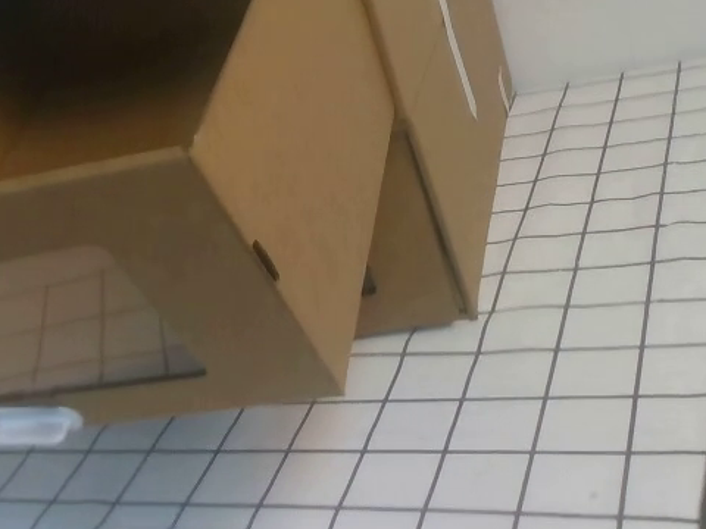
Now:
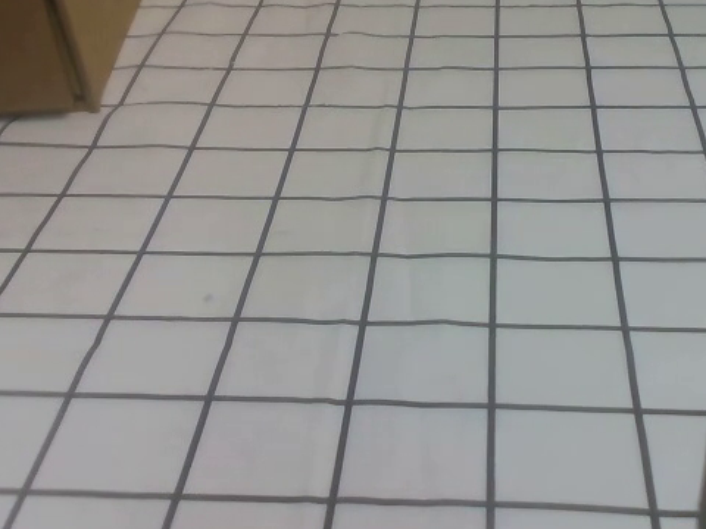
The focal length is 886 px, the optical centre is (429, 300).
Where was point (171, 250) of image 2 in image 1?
[555, 450]
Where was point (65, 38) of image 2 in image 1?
[453, 270]
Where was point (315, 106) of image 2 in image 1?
[656, 301]
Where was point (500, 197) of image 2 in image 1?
out of view
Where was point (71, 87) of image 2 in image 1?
[456, 303]
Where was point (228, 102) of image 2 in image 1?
[580, 302]
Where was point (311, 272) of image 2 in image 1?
[677, 471]
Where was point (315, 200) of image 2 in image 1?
[670, 397]
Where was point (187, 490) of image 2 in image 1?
out of view
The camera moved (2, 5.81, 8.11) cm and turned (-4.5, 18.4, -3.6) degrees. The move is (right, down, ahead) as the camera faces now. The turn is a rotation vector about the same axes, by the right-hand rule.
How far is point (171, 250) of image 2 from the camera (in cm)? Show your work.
Same point in image 1: (555, 450)
Lens distortion: small
With the camera's turn undone = (555, 450) rotated by (4.5, -18.4, 3.6) degrees = (261, 378)
Disparity in y = 378 - 250 = 128 px
Pixels from centre = 378 - 300 = 78 px
Depth = (focal length * move down - pixels from centre * move ahead) / disparity = (886 * 5.81 - 78 * 8.11) / 128 = (5147.66 - 632.58) / 128 = 4515.08 / 128 = 35.3 cm
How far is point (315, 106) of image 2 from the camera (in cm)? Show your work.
Same point in image 1: (656, 301)
Lens distortion: small
With the camera's turn undone = (656, 301) rotated by (4.5, -18.4, 3.6) degrees = (369, 237)
Disparity in y = 237 - 106 = 131 px
Pixels from centre = 237 - 300 = -63 px
Depth = (focal length * move down - pixels from centre * move ahead) / disparity = (886 * 5.81 - (-63) * 8.11) / 131 = (5147.66 - (-510.93)) / 131 = 5658.59 / 131 = 43.2 cm
